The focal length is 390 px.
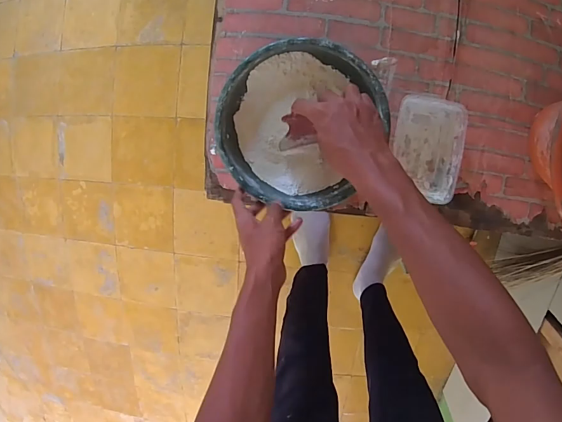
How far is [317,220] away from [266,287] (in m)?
0.57

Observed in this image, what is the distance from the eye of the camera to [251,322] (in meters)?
0.43

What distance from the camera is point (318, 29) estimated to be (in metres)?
0.58

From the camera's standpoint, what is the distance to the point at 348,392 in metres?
1.28

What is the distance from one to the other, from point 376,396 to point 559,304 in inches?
19.63

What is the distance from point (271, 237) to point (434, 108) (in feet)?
1.15

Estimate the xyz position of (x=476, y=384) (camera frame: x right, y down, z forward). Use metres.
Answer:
(0.170, 0.150, 0.286)

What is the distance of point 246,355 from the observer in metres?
0.40

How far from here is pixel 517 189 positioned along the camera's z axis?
0.63 metres

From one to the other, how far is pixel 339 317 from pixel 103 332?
0.84 meters

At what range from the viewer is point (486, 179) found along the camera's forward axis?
2.067ft

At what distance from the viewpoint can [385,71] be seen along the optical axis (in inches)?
23.41

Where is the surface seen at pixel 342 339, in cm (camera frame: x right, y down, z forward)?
(20.2, 42.6, 124.1)

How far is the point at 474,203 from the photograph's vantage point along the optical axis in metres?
0.64

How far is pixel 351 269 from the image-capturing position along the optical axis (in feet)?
3.67

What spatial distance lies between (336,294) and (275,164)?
663 mm

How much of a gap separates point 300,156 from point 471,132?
300 millimetres

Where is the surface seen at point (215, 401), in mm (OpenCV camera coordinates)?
(-69, 192, 361)
